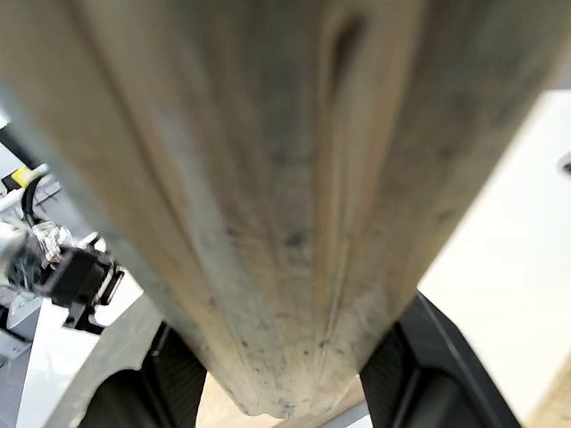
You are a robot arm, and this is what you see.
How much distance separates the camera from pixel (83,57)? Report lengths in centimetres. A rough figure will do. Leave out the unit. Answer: 3
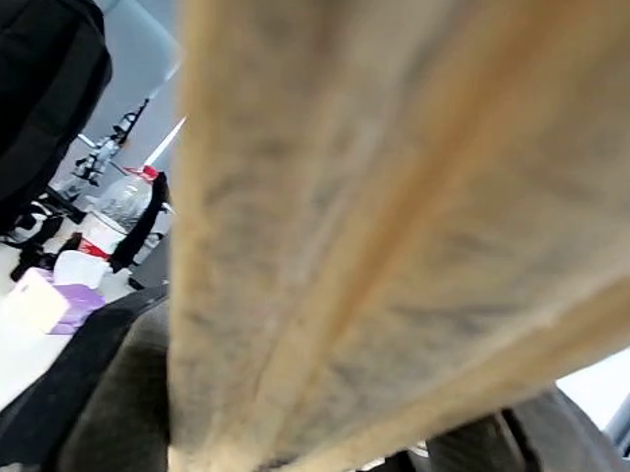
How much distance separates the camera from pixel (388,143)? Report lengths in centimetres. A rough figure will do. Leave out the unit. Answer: 4
